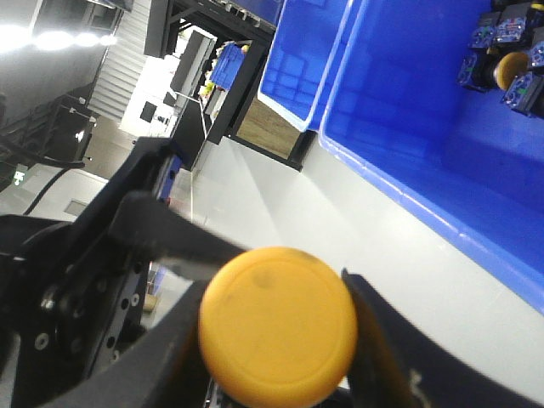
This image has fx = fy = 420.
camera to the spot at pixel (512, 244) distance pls Looking through the camera, the spot at pixel (512, 244) is about 23.7 centimeters away.
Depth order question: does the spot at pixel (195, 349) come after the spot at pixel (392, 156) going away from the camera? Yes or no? No.
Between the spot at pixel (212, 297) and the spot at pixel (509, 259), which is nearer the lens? The spot at pixel (509, 259) and the spot at pixel (212, 297) differ in depth, and the closer of them is the spot at pixel (212, 297).
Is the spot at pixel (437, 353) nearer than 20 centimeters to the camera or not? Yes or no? Yes.
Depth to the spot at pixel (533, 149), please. Along the camera's viewing axis, the spot at pixel (533, 149) is 39.9 centimeters out.
